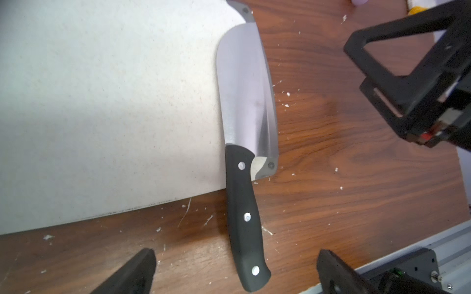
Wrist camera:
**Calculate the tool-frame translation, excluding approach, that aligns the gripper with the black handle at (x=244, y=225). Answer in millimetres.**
It's 8 mm right and 38 mm down in the gripper's frame.

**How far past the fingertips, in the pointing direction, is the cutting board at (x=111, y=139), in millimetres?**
The cutting board at (x=111, y=139) is 83 mm ahead.

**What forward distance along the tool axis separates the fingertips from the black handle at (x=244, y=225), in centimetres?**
5.1 cm.

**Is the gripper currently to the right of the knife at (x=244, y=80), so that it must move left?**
no

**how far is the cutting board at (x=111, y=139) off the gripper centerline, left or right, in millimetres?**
My estimate is 116 mm left.

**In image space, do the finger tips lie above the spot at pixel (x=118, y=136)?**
No.

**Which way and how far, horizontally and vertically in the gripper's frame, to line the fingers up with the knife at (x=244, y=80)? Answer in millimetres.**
Aligning the claw with the knife at (x=244, y=80) in gripper coordinates takes 10 mm right and 75 mm up.

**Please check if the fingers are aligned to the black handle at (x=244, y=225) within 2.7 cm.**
no

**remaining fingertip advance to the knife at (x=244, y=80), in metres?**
Approx. 0.150 m.

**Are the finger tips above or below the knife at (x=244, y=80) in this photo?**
In the photo, the finger tips are below the knife at (x=244, y=80).

